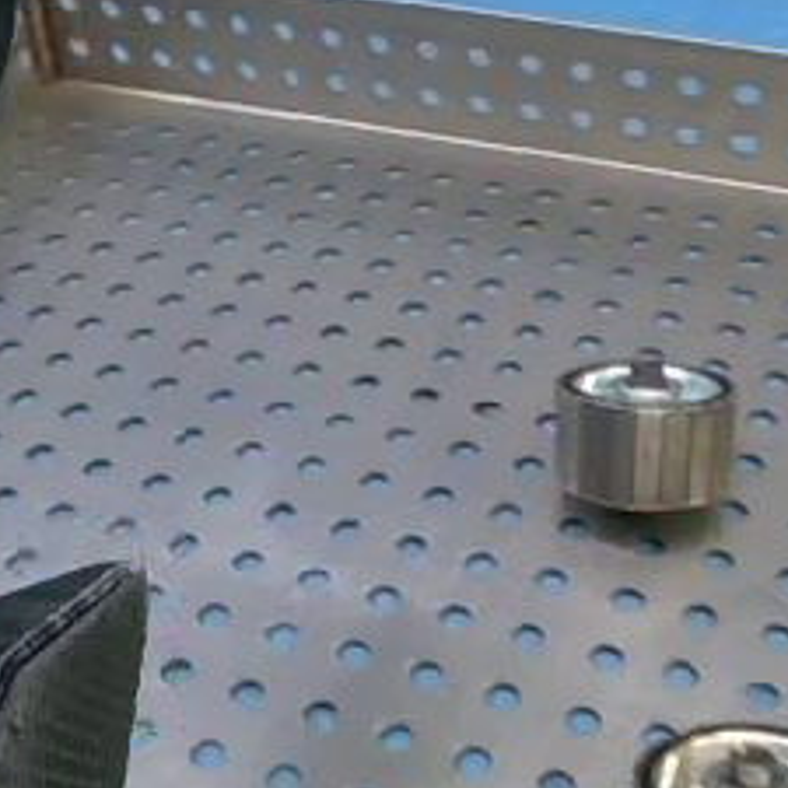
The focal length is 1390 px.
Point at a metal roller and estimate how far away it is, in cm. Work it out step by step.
Pixel: (646, 425)
Opposite edges: (558, 430), (733, 430)
Size in the image = 733 - 558 = 175 px
Physical size ≈ 3.4 cm
Depth = focal length * physical size / size in the image = 1390 * 3.4 / 175 = 27.0 cm
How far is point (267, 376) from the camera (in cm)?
33.4
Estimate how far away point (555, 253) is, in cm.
36.4
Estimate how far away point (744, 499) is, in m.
0.292
